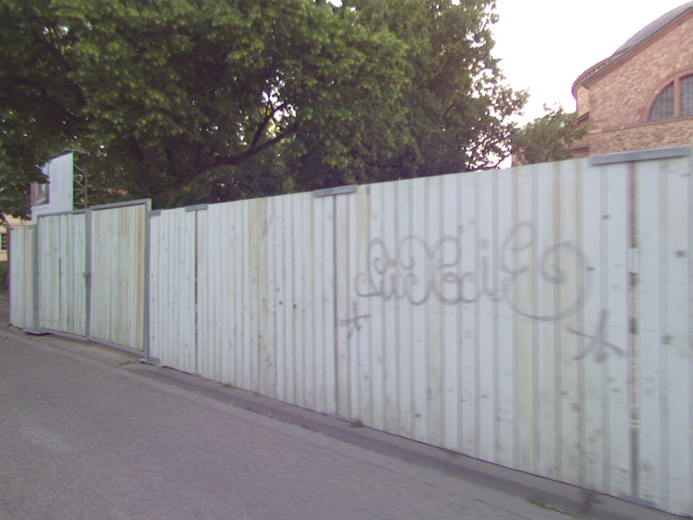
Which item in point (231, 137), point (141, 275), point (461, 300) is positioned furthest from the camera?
point (231, 137)

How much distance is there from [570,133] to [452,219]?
21089mm

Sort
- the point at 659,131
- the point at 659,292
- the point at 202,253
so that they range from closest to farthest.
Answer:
the point at 659,292
the point at 202,253
the point at 659,131

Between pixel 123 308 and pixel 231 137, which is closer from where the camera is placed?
pixel 123 308

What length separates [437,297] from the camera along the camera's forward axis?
3.95 metres

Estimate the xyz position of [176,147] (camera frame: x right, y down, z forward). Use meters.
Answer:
(-4.49, -2.92, 14.46)

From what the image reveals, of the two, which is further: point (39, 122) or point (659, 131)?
point (659, 131)

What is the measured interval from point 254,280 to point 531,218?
313cm

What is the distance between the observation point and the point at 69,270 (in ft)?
31.4

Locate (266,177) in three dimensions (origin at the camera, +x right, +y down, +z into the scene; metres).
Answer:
(-4.07, -4.15, 27.87)

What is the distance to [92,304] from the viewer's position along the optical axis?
29.4ft

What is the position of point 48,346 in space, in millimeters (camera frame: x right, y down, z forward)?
(-5087, 1432, 9645)

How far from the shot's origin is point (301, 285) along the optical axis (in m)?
5.09

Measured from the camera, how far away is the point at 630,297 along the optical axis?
9.78ft

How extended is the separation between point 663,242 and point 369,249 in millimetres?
2218

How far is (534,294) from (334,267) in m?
1.90

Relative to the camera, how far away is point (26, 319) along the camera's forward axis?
10.9 metres

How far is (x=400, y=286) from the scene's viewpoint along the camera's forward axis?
417 cm

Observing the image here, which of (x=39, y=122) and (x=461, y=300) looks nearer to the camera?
(x=461, y=300)

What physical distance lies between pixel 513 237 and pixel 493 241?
0.15 metres

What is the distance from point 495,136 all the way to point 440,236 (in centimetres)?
1887

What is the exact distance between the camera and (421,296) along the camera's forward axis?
159 inches

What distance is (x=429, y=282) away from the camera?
399 centimetres
